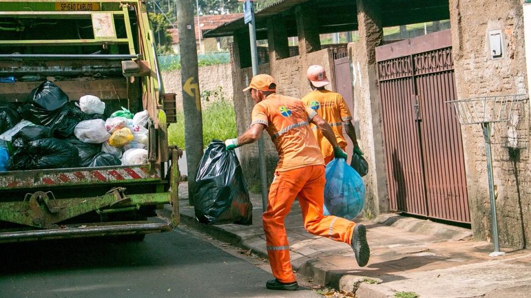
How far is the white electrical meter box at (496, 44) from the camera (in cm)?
1068.4
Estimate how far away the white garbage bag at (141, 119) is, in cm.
1329.1
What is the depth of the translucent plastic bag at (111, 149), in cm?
1283.1
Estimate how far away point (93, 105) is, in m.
13.688
